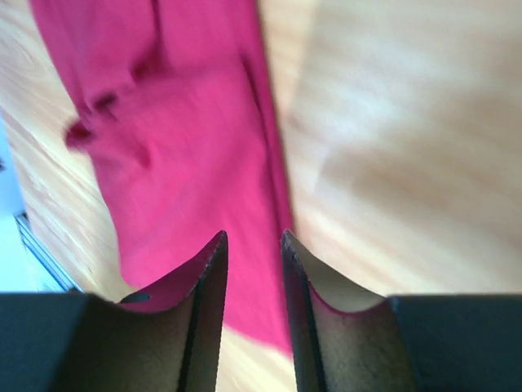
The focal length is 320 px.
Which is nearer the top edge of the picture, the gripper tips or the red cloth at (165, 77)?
the red cloth at (165, 77)

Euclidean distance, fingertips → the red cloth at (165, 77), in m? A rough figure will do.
0.12

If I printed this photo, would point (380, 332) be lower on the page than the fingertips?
yes

